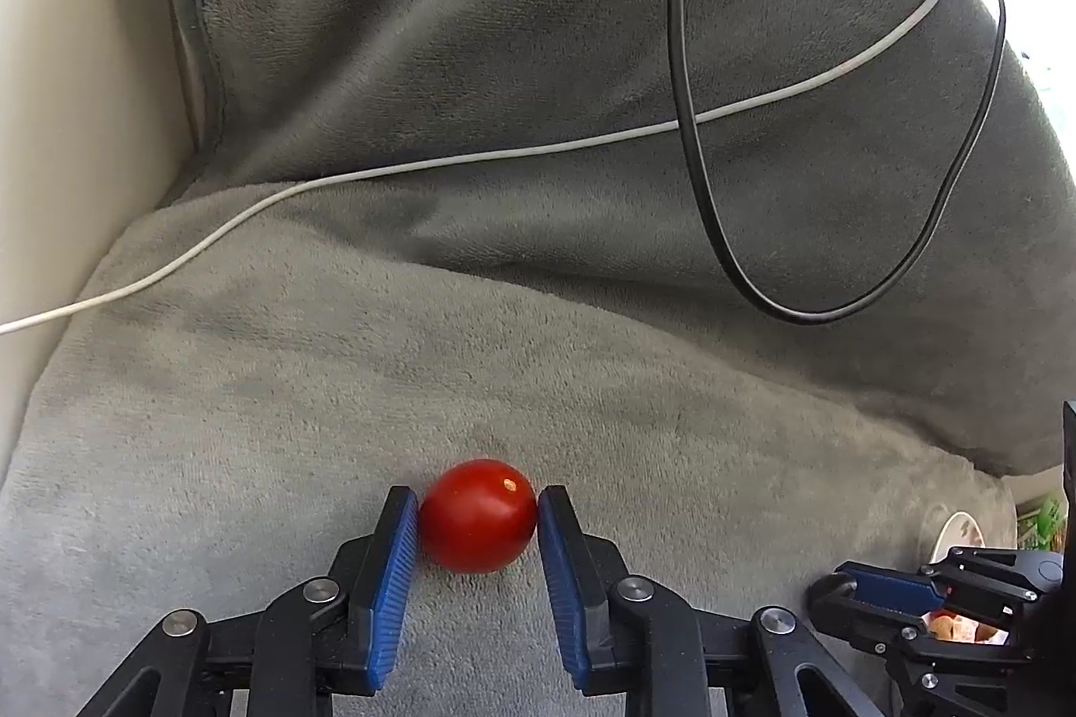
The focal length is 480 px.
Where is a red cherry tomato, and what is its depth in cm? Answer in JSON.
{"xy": [476, 517], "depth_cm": 11.3}
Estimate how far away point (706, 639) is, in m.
0.07
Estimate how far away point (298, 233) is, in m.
0.16
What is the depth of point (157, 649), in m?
0.06
